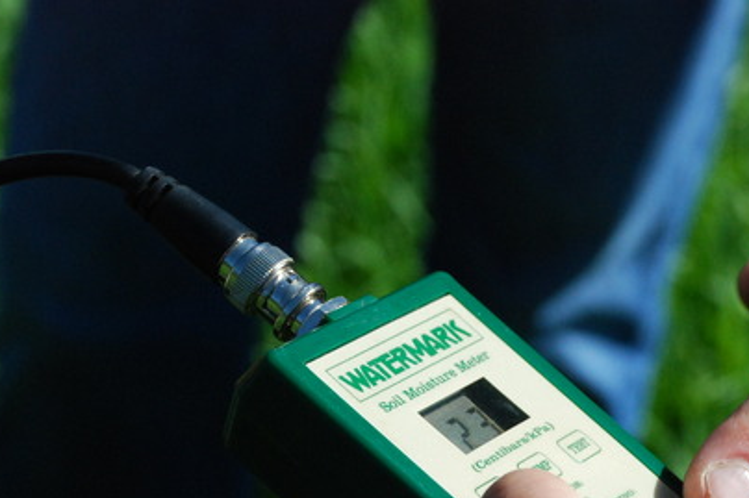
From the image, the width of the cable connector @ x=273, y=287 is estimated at 0.014m.
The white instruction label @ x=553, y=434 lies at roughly 0.461m from the camera.
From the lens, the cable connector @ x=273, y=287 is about 0.451m away.
